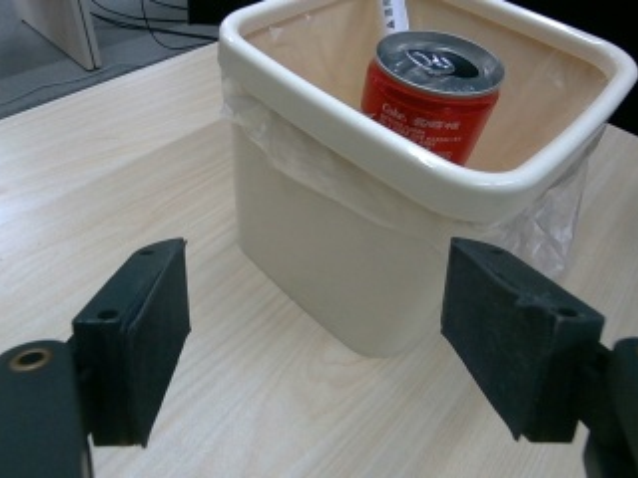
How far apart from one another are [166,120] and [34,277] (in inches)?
7.30

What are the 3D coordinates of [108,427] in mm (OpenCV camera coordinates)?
(-35, 31, 69)

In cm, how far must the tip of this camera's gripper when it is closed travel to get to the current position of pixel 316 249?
11.4

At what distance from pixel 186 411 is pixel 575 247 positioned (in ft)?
1.027

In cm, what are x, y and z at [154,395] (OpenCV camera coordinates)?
(-3.0, 2.9, 7.7)

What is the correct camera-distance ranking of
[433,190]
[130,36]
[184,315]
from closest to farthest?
[184,315], [433,190], [130,36]

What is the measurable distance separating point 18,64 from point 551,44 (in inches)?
72.68

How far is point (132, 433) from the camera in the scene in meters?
0.070

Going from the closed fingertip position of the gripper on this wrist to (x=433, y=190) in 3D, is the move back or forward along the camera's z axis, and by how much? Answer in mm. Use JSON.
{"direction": "forward", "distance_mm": 36}

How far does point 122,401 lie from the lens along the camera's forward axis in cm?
6.8

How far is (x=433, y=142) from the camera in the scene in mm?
183

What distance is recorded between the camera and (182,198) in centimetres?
32.2

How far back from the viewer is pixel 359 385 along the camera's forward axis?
249 millimetres

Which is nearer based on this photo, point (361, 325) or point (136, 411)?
point (136, 411)

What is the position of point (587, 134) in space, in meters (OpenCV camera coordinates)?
(0.103, -0.040, 0.175)

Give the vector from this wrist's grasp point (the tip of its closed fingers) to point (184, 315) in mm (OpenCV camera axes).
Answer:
(-31, 10, -17)

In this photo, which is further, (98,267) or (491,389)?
(98,267)

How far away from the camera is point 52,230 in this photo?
283mm

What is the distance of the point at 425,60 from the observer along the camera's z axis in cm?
18.6

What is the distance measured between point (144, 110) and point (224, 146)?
8.9 centimetres

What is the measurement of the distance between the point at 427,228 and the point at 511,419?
93 millimetres

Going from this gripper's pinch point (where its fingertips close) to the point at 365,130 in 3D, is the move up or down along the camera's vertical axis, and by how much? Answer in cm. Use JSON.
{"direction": "up", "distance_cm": 4.6}

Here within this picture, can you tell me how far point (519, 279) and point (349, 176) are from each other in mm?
100

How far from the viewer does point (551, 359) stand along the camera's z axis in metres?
0.071

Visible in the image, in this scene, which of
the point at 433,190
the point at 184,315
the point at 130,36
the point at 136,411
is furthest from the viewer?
the point at 130,36

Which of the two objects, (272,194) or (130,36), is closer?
(272,194)

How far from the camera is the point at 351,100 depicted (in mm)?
313
